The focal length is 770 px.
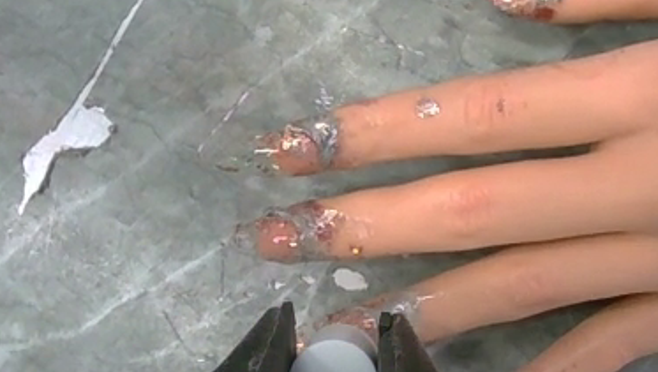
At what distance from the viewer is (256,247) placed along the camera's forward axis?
179 millimetres

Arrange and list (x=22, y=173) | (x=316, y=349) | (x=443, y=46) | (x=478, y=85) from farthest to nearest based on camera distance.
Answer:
(x=22, y=173) → (x=443, y=46) → (x=478, y=85) → (x=316, y=349)

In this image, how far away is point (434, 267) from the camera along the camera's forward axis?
0.19m

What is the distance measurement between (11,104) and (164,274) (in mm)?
61

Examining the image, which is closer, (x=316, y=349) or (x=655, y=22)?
(x=316, y=349)

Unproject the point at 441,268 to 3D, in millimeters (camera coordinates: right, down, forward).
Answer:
(28, 20, 187)

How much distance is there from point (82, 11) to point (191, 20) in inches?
1.17

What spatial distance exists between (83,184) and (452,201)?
9.9 centimetres

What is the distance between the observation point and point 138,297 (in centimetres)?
20.2

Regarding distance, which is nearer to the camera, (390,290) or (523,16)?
(523,16)

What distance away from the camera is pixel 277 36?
19.5 centimetres

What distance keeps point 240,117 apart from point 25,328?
0.08 metres

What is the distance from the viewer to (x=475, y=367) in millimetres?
186

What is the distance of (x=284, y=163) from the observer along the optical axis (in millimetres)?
167

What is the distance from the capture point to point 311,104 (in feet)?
0.63

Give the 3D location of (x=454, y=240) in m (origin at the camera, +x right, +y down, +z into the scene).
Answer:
(0.028, 0.012, 0.168)

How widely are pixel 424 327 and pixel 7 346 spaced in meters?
0.12

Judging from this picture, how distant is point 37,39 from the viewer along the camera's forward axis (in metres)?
0.21

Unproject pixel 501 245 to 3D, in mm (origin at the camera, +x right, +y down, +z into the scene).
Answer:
(41, 14, 178)

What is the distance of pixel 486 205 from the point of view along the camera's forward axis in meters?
0.16

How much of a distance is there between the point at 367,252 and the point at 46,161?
9.2cm

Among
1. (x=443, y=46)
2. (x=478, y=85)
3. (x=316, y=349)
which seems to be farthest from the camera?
(x=443, y=46)
